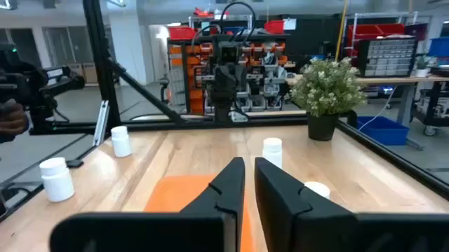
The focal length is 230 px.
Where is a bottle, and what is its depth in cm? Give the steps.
Pixel: (271, 150)
Opposite edges: (262, 153), (282, 153)
Span in the image = 282 - 262 = 20 px
Physical span ≈ 3.8 cm
Distance = focal length × physical span / span in the image = 230 × 3.8 / 20 = 43.7 cm
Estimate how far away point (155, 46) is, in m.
5.209
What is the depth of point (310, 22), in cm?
417.1
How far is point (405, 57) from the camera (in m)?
2.244
